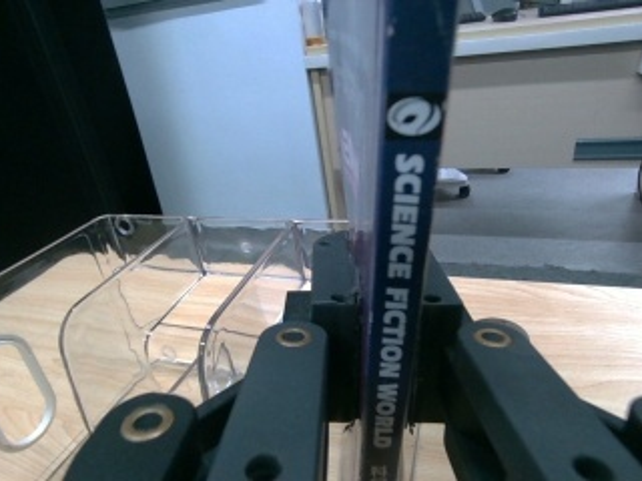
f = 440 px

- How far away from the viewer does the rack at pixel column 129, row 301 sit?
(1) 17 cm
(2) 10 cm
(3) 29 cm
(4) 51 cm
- (3) 29 cm
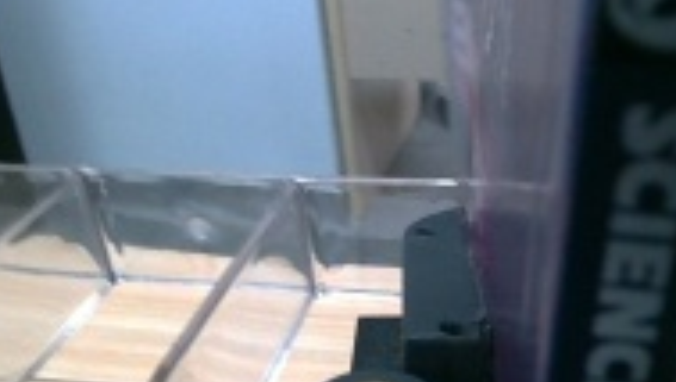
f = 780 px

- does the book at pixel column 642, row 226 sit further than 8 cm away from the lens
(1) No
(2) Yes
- (1) No
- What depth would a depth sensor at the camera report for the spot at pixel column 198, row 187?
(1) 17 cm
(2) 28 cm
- (2) 28 cm
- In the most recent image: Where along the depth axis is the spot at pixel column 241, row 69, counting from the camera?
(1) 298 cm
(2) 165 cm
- (2) 165 cm
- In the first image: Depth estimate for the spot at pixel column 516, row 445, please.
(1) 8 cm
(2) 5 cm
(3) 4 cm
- (2) 5 cm
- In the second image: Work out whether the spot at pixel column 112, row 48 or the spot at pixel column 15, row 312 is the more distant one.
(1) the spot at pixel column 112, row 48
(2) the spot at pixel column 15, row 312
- (1) the spot at pixel column 112, row 48
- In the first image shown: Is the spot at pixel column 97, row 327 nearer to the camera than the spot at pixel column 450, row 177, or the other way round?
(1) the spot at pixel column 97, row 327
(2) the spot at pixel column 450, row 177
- (1) the spot at pixel column 97, row 327
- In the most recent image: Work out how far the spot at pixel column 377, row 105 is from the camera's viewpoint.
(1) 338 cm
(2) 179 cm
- (2) 179 cm
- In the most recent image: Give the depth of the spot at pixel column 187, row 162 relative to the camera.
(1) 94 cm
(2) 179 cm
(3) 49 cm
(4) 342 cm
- (2) 179 cm
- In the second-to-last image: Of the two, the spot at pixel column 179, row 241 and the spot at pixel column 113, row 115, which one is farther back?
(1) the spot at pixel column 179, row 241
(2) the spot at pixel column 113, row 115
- (2) the spot at pixel column 113, row 115
